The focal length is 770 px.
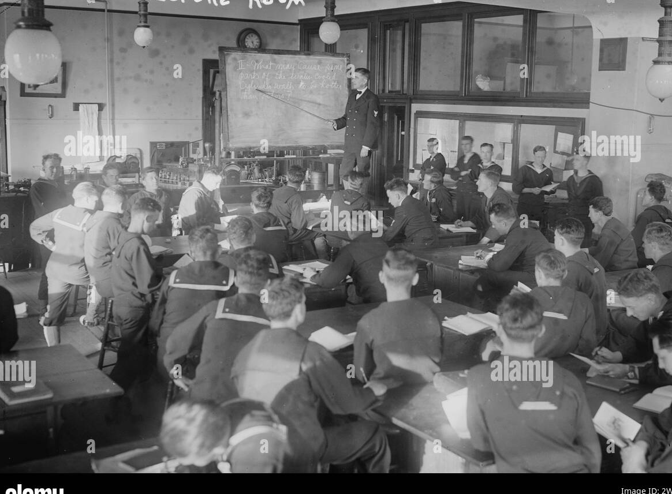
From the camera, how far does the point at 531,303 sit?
3228 mm

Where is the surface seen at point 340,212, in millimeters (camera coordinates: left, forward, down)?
(-50, 7833, -356)

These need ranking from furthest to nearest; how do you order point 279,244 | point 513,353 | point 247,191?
point 247,191 → point 279,244 → point 513,353

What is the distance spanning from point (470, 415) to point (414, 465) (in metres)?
0.80

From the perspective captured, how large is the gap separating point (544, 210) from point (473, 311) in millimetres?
5337

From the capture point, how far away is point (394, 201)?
7.61 metres

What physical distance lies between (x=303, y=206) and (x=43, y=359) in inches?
197

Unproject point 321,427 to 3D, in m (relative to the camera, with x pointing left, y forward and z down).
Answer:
(0.06, 3.41, 0.80)

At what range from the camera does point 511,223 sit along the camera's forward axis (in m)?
6.27

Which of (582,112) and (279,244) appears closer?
(279,244)

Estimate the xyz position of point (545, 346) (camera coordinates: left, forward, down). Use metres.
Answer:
(-1.18, 4.30, 0.56)

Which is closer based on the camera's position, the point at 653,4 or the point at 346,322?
the point at 346,322

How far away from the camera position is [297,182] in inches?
311

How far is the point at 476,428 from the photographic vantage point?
10.2 feet

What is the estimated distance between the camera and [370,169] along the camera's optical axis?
1303 centimetres

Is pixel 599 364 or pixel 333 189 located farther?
pixel 333 189

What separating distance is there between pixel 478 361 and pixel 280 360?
1.81m

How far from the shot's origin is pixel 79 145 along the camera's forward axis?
1294 centimetres

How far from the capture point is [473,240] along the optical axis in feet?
26.8

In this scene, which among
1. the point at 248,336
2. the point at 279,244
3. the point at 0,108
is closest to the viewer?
the point at 248,336

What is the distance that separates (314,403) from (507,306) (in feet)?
3.02

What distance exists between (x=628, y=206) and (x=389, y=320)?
20.3ft

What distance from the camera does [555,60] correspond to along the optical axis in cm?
1006
